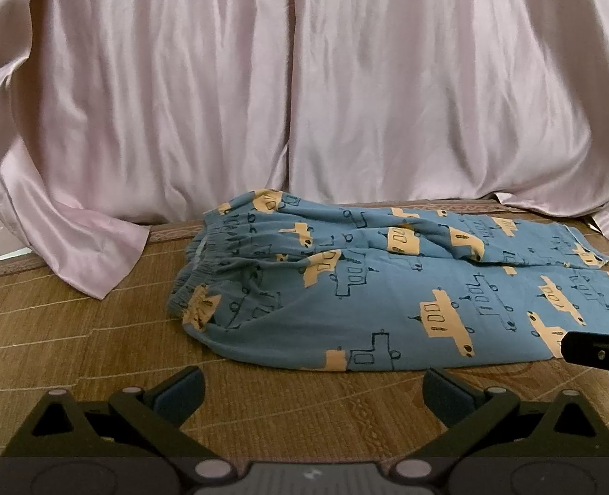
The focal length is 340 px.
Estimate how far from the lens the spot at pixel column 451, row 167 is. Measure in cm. Roughly 54.4 centimeters.
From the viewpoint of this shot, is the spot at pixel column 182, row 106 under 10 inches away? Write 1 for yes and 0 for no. 0
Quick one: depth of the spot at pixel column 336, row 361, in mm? Roughly 240 millimeters.
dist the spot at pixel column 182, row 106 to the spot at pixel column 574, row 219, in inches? Roughly 28.8 inches.
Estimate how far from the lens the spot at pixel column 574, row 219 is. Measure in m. Roughly 0.538 meters.
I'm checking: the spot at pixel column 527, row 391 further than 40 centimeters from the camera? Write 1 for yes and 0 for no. 0
